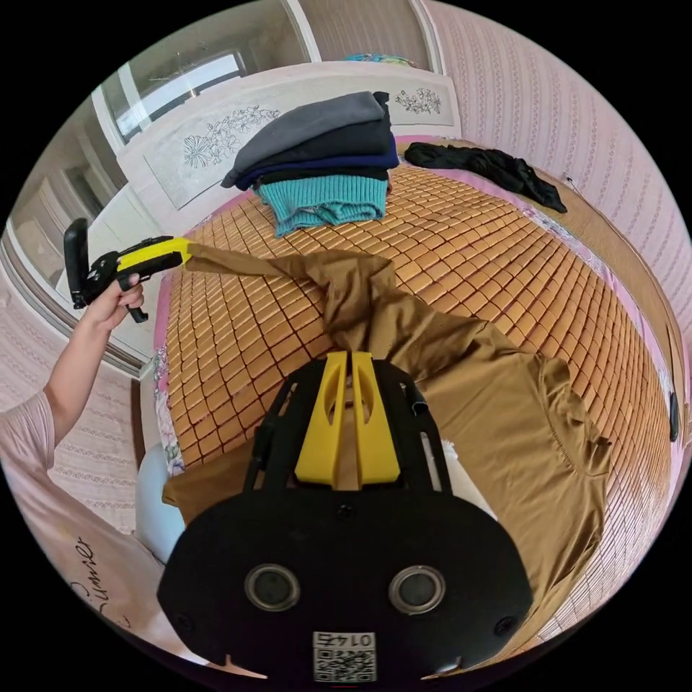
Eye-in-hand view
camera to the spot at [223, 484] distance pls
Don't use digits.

One hundred eighty-four millimetres

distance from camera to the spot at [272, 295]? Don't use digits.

Three hundred seven millimetres

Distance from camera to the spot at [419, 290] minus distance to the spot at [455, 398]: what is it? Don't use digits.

Eighty-one millimetres

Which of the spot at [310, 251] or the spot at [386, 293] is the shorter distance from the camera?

The spot at [386, 293]

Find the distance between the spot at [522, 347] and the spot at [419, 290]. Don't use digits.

One hundred sixty-five millimetres

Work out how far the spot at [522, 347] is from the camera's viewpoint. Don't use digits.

Two hundred nine millimetres

